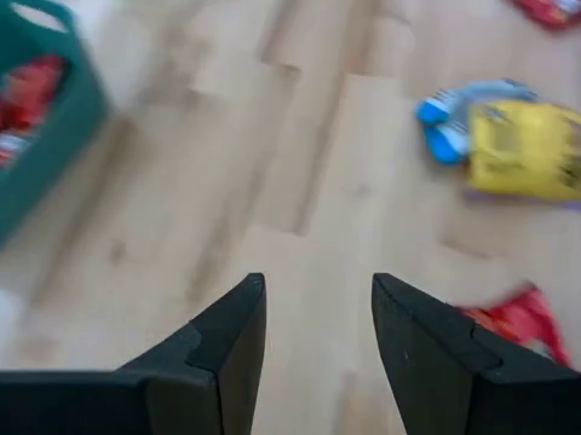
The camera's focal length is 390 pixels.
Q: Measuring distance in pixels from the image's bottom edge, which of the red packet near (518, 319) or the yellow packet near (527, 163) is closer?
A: The red packet
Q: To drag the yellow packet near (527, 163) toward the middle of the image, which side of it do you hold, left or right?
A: Left
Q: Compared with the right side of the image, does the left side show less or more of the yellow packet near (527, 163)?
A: Less
